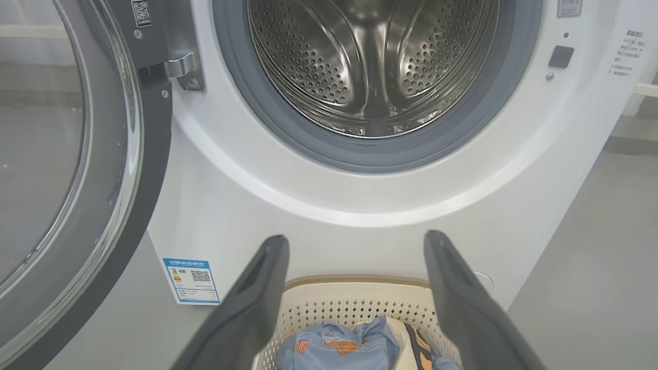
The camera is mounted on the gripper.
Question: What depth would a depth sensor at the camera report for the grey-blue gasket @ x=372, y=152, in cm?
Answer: 43.9

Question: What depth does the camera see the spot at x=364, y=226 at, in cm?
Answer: 47.5

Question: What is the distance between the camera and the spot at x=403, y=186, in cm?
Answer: 45.8

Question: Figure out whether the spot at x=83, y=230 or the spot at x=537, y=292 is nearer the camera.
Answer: spot at x=83, y=230

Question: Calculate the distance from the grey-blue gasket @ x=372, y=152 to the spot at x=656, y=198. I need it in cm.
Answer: 112.4

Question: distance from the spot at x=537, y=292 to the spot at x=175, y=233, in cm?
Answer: 67.9

